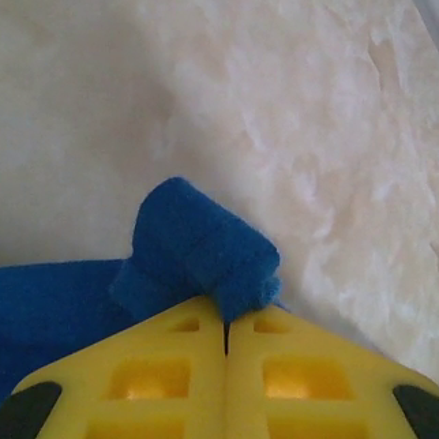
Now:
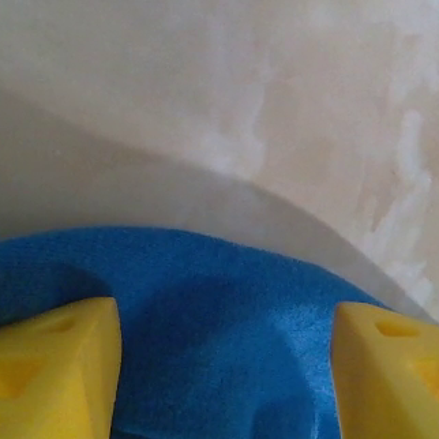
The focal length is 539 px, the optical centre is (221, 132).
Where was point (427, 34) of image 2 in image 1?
[257, 198]
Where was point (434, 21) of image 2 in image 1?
[262, 188]
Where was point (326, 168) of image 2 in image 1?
hidden
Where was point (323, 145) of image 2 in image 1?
hidden
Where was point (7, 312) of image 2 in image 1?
moved
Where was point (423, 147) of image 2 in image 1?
hidden
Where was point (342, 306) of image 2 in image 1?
on the gripper
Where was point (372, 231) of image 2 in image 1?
hidden
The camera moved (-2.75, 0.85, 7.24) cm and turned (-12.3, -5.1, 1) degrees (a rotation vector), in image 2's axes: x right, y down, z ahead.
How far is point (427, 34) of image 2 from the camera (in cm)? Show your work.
Match in image 1: (257, 198)
Lens distortion: small
Corrected for the turn = (257, 198) rotated by (12.3, 5.1, -1) degrees = (306, 81)
Parallax in x = 306 - 427 = -121 px
Pixels from centre = 306 - 221 = 85 px
Depth = (focal length * move right - pixels from centre * move ahead) / parallax = (539 * (-2.75) - 85 * 7.24) / (-121) = (-1482.25 - 615.4) / (-121) = -2097.65 / (-121) = 17.3 cm
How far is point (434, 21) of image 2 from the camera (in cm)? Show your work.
Match in image 1: (262, 188)
Lens distortion: small
Corrected for the turn = (262, 188) rotated by (12.3, 5.1, -1) degrees = (311, 71)
Parallax in x = 311 - 434 = -123 px
Pixels from centre = 311 - 221 = 90 px
Depth = (focal length * move right - pixels from centre * move ahead) / parallax = (539 * (-2.75) - 90 * 7.24) / (-123) = (-1482.25 - 651.6) / (-123) = -2133.85 / (-123) = 17.3 cm
